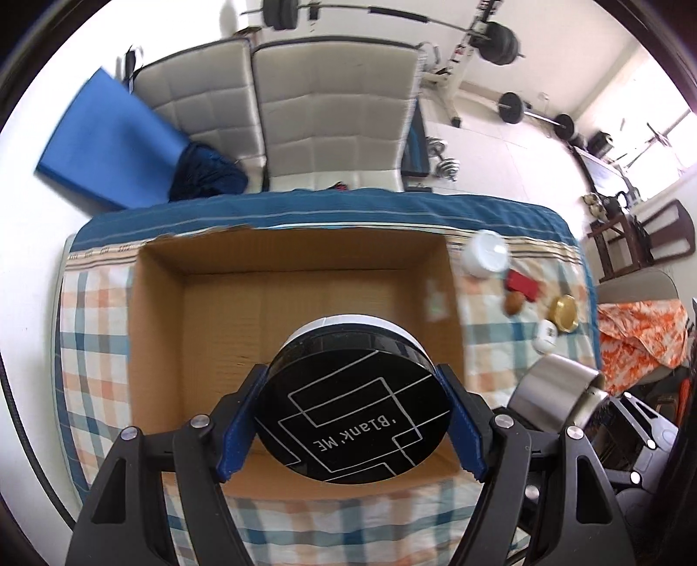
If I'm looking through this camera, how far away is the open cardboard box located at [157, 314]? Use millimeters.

250 mm

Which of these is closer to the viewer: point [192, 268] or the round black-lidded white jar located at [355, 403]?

the round black-lidded white jar located at [355, 403]

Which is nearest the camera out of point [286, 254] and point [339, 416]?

point [339, 416]

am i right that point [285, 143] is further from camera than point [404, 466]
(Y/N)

Y

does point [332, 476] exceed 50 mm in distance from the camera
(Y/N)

Y

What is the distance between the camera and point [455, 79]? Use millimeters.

1292 mm

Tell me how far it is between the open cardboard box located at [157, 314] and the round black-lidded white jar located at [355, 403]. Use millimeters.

279 mm

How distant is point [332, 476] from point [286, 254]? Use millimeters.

237 mm

